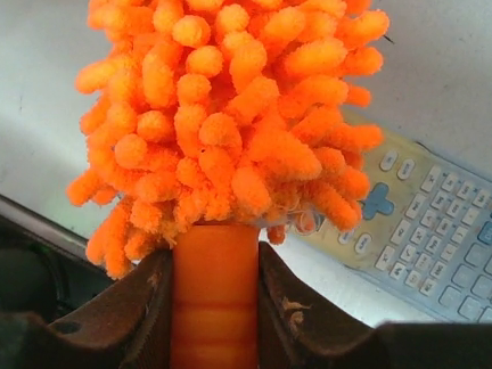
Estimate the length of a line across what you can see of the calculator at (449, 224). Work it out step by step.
True size: about 7.6 cm
Edge pixels: (410, 302), (475, 173)
Apparent size = sqrt((475 - 410)^2 + (302 - 173)^2) = 144 px
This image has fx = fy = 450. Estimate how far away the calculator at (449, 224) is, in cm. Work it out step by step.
Depth = focal length * true size / apparent size = 450 * 7.6 / 144 = 23.8 cm
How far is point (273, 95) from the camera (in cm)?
10.4
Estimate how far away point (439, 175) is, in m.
0.237
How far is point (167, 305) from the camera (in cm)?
10.4
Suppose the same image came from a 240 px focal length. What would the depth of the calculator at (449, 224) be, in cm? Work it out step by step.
Depth = focal length * true size / apparent size = 240 * 7.6 / 144 = 12.7 cm
